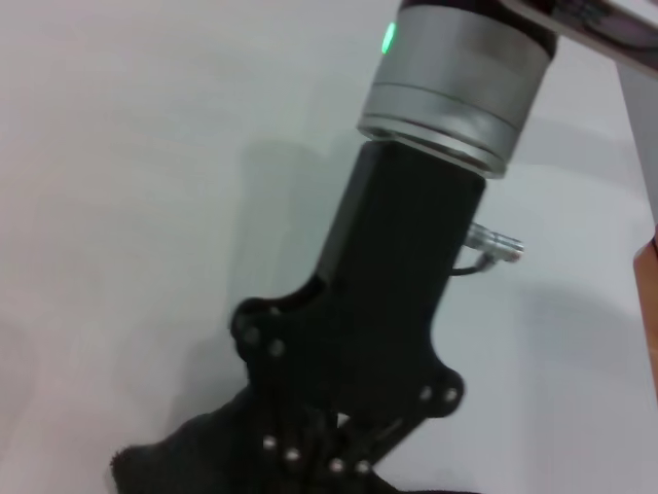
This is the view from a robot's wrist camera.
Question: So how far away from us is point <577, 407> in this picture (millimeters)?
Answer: ~340 mm

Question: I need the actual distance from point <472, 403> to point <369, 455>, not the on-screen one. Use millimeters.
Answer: ~109 mm

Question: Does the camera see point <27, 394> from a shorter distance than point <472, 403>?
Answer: yep

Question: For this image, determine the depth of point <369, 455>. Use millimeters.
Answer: ~233 mm

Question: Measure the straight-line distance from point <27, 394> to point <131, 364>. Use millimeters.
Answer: ~45 mm

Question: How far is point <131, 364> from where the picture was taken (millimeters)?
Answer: ~297 mm

